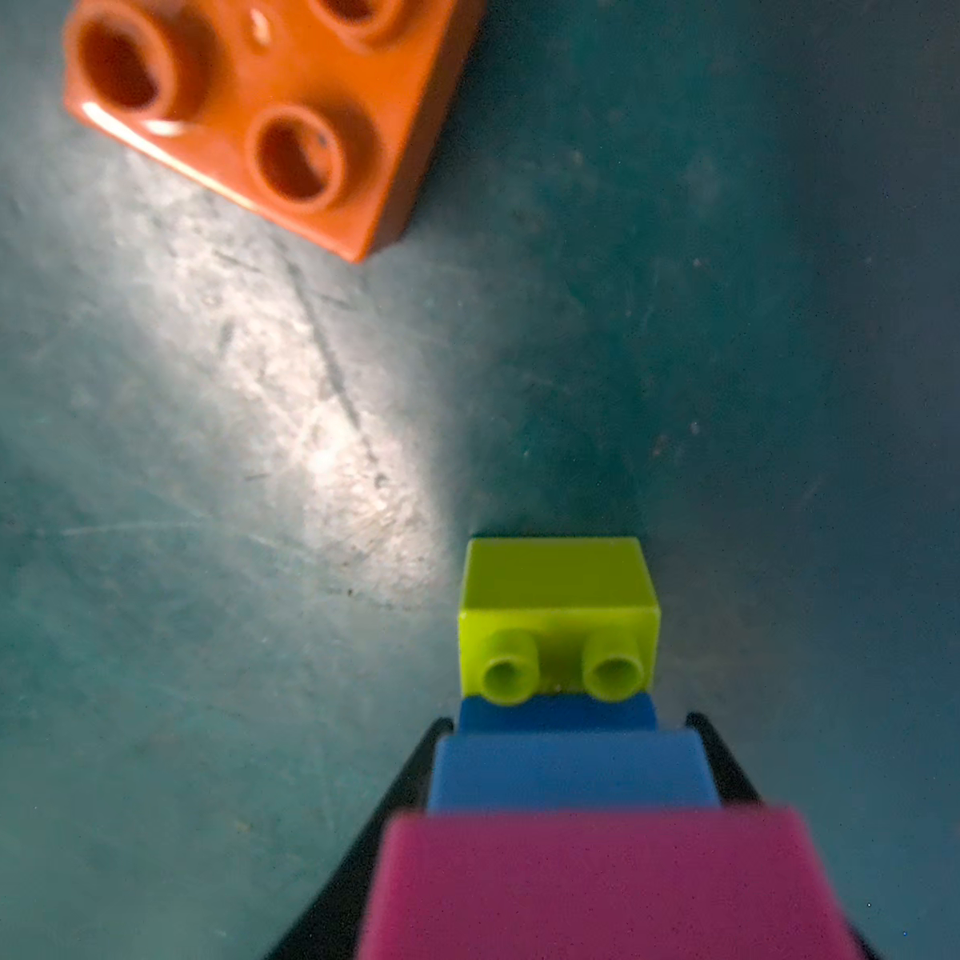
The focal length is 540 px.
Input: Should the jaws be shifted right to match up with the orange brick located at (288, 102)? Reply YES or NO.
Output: NO
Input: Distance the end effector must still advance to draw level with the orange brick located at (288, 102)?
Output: That'd be 0.6cm.
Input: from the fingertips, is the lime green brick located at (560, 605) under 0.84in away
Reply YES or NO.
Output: NO
